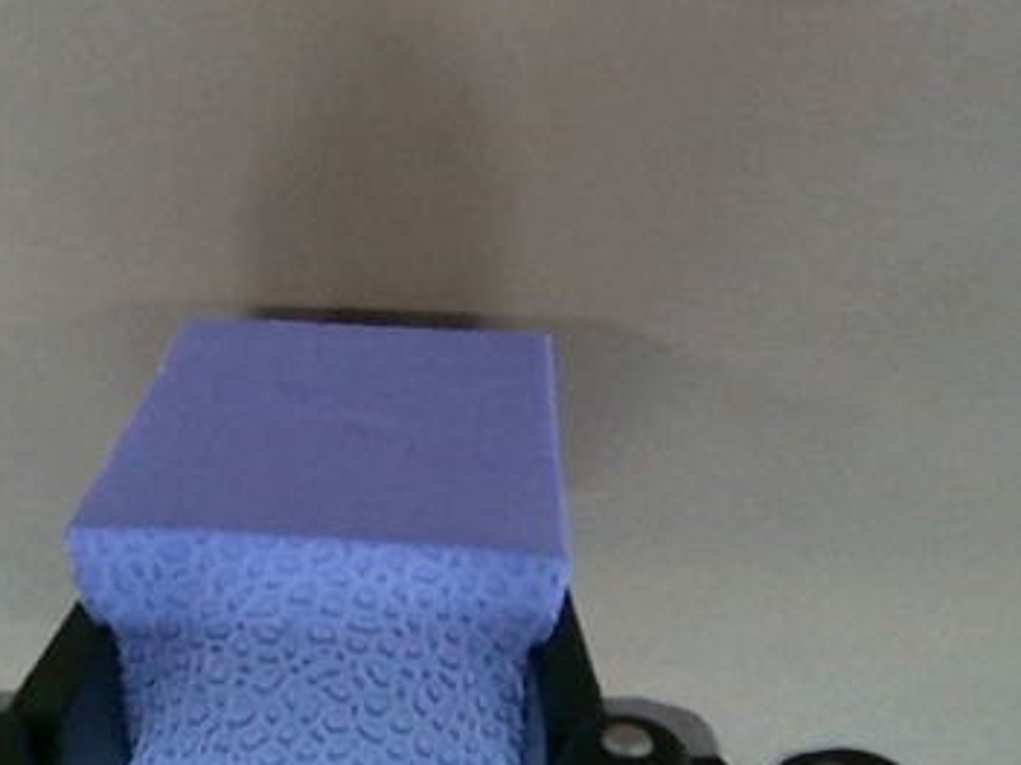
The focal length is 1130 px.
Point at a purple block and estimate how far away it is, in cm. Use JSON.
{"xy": [318, 533], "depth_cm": 13.2}
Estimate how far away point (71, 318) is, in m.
0.198
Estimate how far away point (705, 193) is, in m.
0.187
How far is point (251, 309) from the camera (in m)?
0.197
